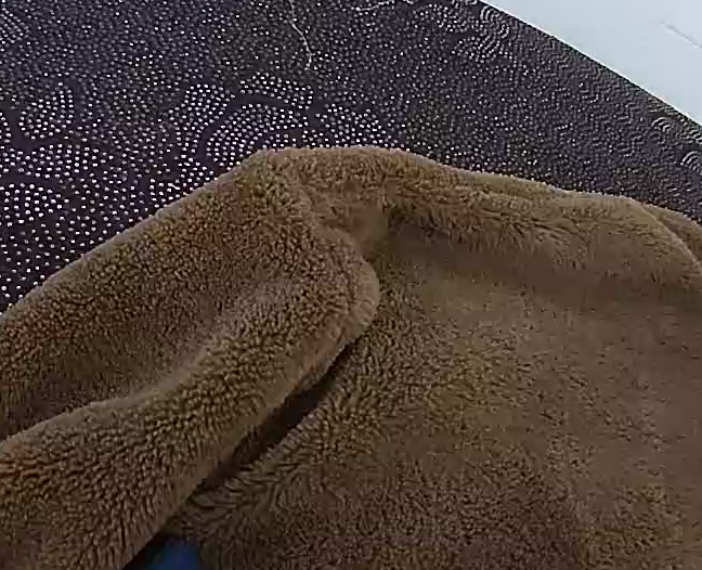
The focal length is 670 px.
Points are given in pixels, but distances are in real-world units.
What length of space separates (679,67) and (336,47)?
28.7cm

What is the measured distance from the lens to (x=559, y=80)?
0.318 metres

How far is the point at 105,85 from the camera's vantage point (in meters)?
0.216

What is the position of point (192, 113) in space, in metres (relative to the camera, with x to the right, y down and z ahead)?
(-0.057, -0.059, 0.223)

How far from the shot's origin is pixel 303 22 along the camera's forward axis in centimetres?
27.2

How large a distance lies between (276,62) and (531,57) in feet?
0.461

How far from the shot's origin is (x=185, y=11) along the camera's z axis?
253mm

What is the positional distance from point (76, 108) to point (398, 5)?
0.165 meters

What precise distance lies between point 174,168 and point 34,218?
0.160 feet

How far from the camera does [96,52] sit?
0.224 m

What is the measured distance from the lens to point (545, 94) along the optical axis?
1.005 feet

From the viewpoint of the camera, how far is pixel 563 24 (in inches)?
15.99

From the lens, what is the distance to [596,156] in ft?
0.967

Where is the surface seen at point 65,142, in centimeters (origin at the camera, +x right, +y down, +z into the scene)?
(-9.3, -4.6, 19.7)

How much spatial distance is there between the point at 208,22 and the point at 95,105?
0.068 m

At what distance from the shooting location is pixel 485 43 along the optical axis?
31.0 centimetres

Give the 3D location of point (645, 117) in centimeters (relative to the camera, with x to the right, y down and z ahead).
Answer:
(15.8, -9.6, 33.4)

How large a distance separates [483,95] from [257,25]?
4.11 inches
